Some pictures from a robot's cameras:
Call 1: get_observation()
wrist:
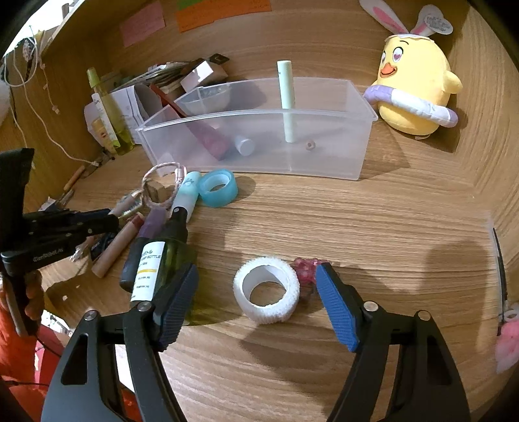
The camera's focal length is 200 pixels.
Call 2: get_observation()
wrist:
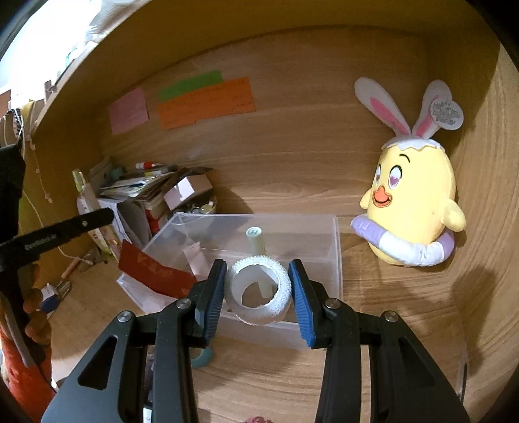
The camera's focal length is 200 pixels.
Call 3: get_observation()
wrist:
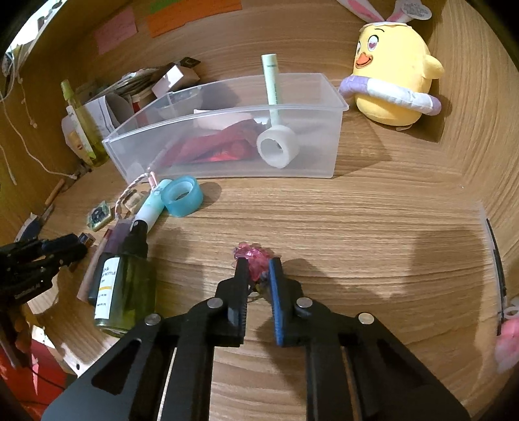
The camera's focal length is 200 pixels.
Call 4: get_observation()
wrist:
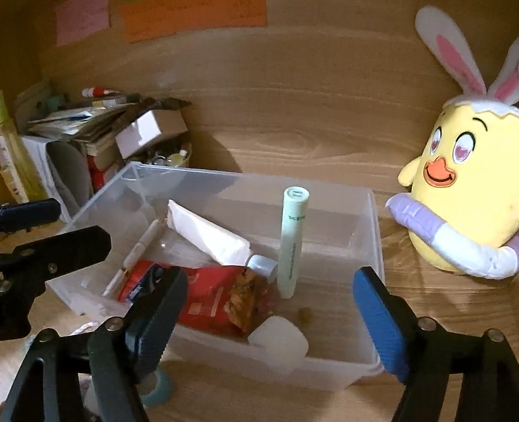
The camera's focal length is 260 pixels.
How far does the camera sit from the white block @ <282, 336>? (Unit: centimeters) 15.6
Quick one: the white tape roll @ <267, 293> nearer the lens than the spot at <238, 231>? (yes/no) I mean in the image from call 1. Yes
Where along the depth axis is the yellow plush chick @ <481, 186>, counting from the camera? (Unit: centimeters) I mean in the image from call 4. 15.2
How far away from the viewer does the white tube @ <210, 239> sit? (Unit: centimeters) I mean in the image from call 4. 25.7
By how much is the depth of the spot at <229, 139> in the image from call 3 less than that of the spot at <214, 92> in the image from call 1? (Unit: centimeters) 12.5
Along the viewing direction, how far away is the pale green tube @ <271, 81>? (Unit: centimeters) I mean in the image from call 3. 18.0
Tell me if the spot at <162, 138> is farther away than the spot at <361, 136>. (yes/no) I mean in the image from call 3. No
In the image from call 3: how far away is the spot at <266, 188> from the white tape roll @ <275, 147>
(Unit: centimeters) 3.9
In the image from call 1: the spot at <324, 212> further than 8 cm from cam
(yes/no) Yes
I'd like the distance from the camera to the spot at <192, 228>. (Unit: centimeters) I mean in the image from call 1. 18.1
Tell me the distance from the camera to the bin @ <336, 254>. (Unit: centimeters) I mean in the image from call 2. 19.8
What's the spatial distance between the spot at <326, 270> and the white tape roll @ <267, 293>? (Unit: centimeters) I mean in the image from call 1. 4.8
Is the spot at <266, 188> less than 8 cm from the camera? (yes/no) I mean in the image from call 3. No
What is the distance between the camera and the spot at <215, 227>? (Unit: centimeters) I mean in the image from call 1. 17.8
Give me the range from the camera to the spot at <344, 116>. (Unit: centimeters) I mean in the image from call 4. 28.9
